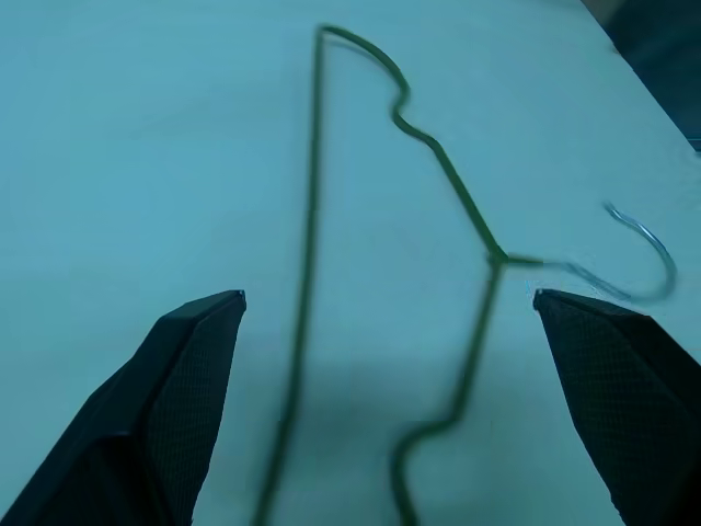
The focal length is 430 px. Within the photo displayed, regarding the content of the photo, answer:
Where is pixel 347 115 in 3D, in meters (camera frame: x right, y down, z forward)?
(0.000, -0.077, 0.220)

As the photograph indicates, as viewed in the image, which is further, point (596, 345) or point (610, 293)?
point (610, 293)

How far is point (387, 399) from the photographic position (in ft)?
0.460

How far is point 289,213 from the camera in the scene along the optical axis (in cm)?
17.7

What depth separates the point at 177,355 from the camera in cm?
6.8

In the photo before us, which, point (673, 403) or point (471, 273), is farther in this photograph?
point (471, 273)

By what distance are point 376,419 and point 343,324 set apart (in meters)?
0.034

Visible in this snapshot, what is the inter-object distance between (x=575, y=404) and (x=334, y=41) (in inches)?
9.52

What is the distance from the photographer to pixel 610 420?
0.244 ft

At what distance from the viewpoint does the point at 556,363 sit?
0.095 meters

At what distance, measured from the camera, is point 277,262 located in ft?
0.532

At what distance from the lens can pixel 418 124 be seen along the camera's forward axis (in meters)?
0.230

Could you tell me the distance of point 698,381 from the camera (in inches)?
2.47

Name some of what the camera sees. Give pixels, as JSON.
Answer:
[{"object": "thin green wire hanger", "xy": [312, 209]}]

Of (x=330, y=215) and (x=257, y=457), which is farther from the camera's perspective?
(x=330, y=215)

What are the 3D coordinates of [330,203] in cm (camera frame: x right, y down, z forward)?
(-0.8, -2.6, 18.5)

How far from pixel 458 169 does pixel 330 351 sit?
12.1 cm

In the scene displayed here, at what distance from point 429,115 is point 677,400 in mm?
203
